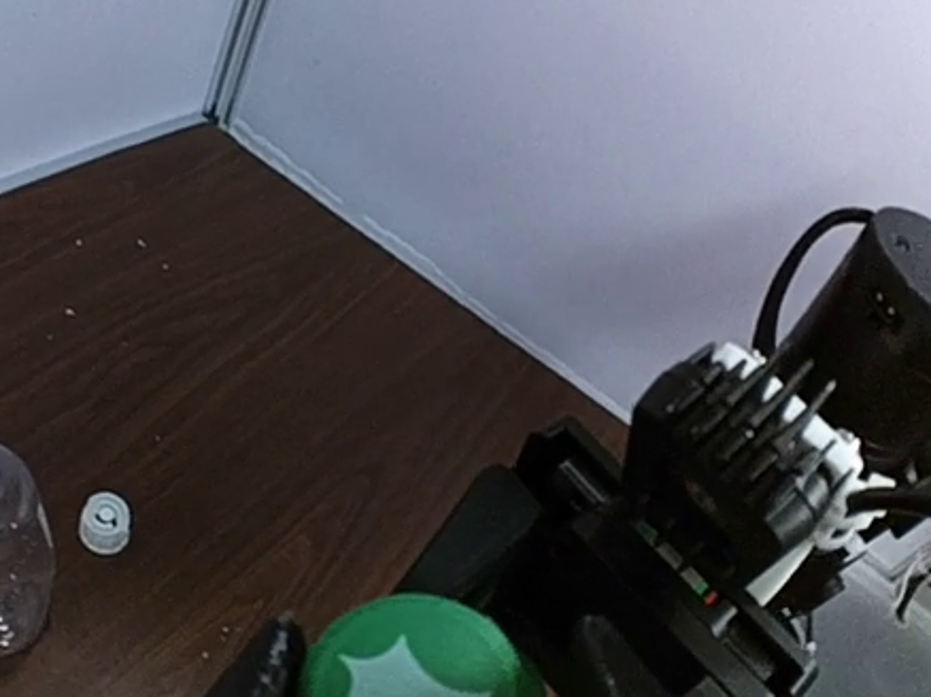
Q: How much farther forward along the tool axis is the small white cap at column 103, row 530 than the fingertips? In centimeters, please. Tell me briefly.
A: About 22.4 centimetres along the axis.
Q: The small white cap at column 103, row 530 sideways from the fingers: how far? In centimeters, please. Reply in plain English.
A: Roughly 20.2 centimetres to the left for the small white cap at column 103, row 530.
Q: sideways move needed to align with the green cap at column 415, row 683? In centimeters, please. Tell me briefly.
A: That's 0.3 centimetres to the left.
